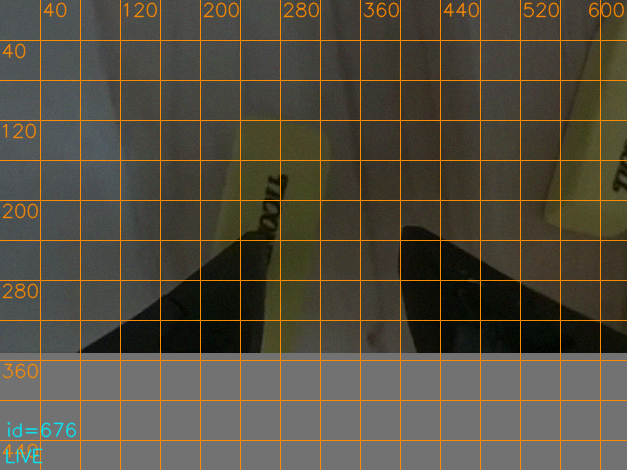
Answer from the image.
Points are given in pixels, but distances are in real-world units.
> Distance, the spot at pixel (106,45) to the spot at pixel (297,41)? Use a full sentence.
The real-world distance between the spot at pixel (106,45) and the spot at pixel (297,41) is approximately 4.4 centimetres.
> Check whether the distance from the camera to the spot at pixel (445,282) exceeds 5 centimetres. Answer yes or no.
Yes.
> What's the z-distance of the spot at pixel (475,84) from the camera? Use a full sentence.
Looking through the camera, the spot at pixel (475,84) is about 12.9 centimetres away.
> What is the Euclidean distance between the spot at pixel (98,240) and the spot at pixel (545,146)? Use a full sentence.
Between the spot at pixel (98,240) and the spot at pixel (545,146), the distance is 11.5 centimetres.
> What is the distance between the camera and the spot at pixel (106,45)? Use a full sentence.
Relative to the camera, the spot at pixel (106,45) sits at a depth of 11.3 centimetres.
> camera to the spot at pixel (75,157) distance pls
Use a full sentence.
The spot at pixel (75,157) appears at a camera distance of 11.4 centimetres.
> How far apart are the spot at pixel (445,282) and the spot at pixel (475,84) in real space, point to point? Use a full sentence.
The spot at pixel (475,84) lies at a distance from the spot at pixel (445,282) of about 6.4 centimetres.
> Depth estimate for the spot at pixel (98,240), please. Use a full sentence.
From the lens, the spot at pixel (98,240) is about 11.7 centimetres away.
